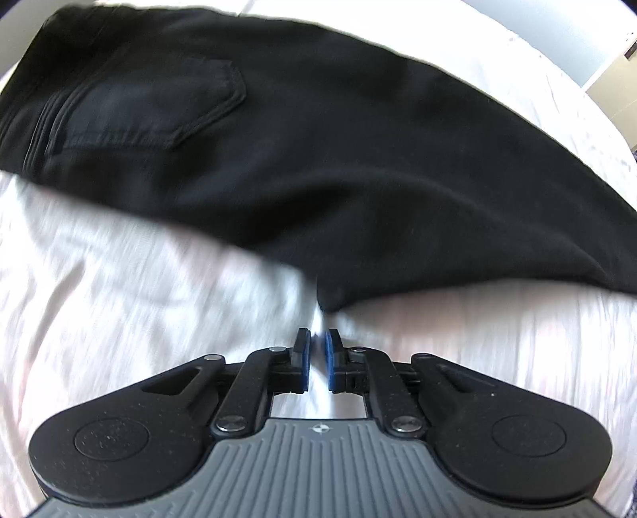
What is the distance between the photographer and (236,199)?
0.155 metres

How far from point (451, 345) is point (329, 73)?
216mm

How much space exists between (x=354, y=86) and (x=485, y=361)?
8.87 inches

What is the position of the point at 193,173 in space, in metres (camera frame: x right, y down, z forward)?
(-0.074, -0.053, 0.154)

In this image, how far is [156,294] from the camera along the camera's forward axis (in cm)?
14.5

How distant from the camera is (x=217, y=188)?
0.507 feet

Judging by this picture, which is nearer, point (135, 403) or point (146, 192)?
point (135, 403)

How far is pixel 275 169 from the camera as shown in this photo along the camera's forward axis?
0.161m

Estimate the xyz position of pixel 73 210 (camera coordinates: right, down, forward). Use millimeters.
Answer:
(-165, -36, 142)

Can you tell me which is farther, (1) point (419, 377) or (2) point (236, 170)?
(2) point (236, 170)

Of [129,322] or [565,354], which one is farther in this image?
[565,354]

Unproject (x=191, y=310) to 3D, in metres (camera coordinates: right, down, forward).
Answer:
(-0.070, 0.024, 0.147)

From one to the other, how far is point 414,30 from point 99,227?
0.504m

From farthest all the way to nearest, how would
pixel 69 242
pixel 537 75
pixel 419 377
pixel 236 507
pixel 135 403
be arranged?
pixel 537 75 > pixel 69 242 > pixel 419 377 > pixel 135 403 > pixel 236 507

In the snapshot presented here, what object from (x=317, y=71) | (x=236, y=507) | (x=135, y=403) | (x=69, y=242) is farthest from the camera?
(x=317, y=71)

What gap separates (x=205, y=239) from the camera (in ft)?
0.527

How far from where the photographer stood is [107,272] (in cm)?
14.0

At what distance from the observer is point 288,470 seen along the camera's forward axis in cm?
4.7

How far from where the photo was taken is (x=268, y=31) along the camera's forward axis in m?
0.187

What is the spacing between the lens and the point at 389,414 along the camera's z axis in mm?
63

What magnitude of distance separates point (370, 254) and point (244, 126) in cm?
10.9

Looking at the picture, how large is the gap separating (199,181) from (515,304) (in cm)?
24.6

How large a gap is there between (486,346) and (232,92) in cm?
24.5
